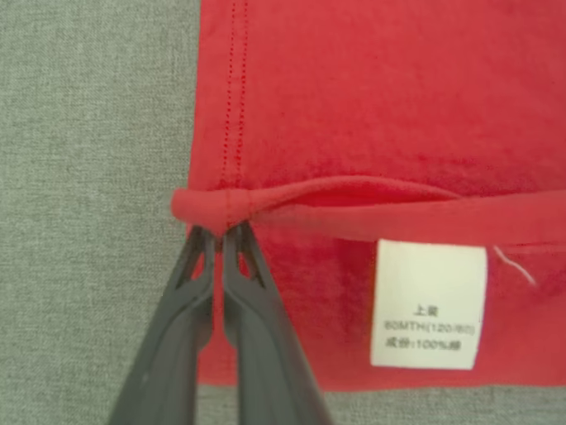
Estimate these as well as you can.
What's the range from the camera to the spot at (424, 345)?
Roughly 0.106 m.
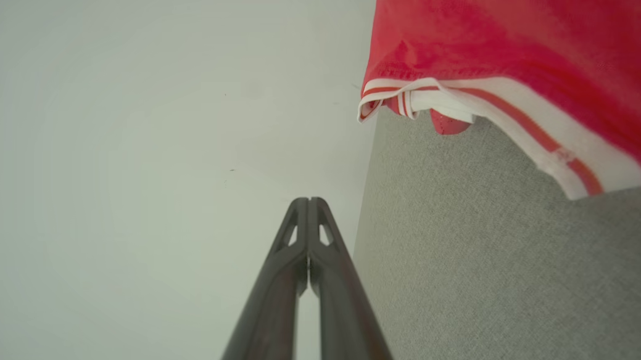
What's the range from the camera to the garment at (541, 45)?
Roughly 0.088 m.
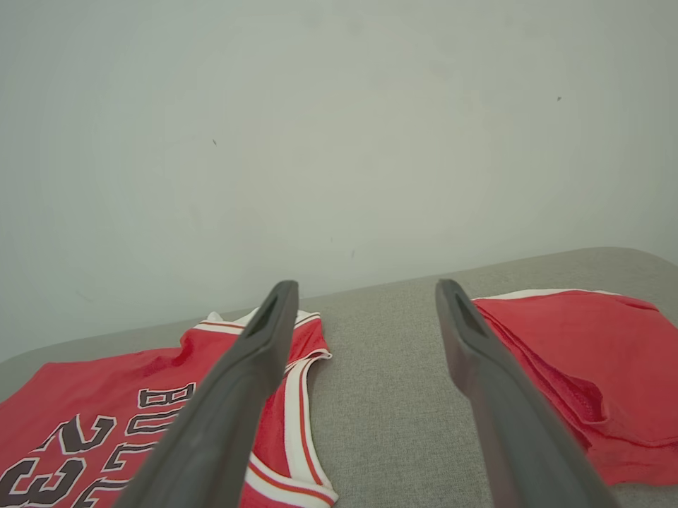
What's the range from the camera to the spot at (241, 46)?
Roughly 0.533 m.
